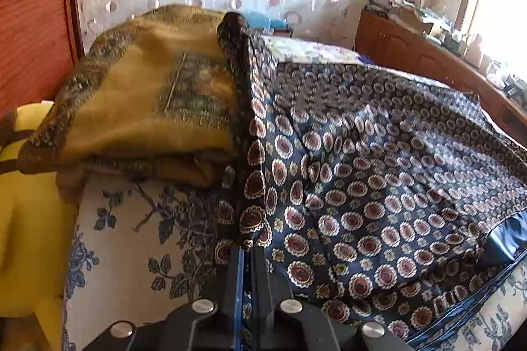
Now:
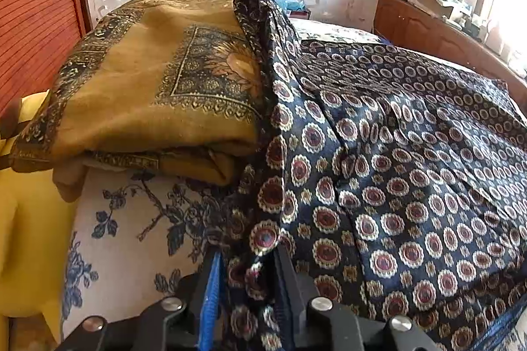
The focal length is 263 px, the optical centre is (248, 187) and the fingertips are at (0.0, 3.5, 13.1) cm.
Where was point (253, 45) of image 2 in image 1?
[232, 68]
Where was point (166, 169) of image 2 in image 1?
[158, 173]
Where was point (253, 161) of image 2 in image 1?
[232, 165]
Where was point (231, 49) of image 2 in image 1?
[214, 72]
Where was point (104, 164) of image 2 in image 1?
[105, 168]
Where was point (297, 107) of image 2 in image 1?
[268, 123]
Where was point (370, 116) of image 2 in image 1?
[334, 130]
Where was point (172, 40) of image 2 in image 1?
[163, 63]
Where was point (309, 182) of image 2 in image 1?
[286, 183]
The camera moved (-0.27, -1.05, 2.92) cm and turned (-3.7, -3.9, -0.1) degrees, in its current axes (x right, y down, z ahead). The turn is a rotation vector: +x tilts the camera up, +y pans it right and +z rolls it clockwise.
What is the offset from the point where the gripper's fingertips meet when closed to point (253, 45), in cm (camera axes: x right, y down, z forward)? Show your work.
Same point in image 1: (232, 68)
Lens distortion: too large to triangulate
Estimated depth ≈ 17.3 cm
Right of the camera ≈ 0.4 cm
Down from the camera ≈ -10.4 cm
Offset = (right, down, depth) − fingertips = (0.4, -10.4, 17.3) − (0.0, 3.5, 13.1) = (0.4, -13.9, 4.2) cm
Would closing now pinch that exact spot? no
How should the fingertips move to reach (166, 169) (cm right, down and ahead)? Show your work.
Same point in image 1: (158, 173)
Lens distortion: small
Corrected for the turn = (158, 173) rotated by (3.7, 3.9, 0.1) degrees = (177, 156)
Disparity in y = 156 − 169 = -13 px
Pixels from centre = 156 − 187 = -31 px
Depth = (focal length × move down − pixels from centre × move ahead) ÷ disparity = (263 × (-1.05) − (-31) × 2.92) ÷ (-13) = (-276.15 − (-90.52)) ÷ (-13) = -185.63 ÷ (-13) = 14.3 cm
Right of the camera = (x − centre x) × depth ÷ focal length = (166 − 248) × 14.3 ÷ 263 = -4.5 cm
Down from the camera = (y − centre y) × depth ÷ focal length = (169 − 187) × 14.3 ÷ 263 = -1.0 cm
Offset = (right, down, depth) − fingertips = (-4.5, -1.0, 14.3) − (0.0, 3.5, 13.1) = (-4.5, -4.5, 1.2) cm
Would closing now pinch that exact spot? no
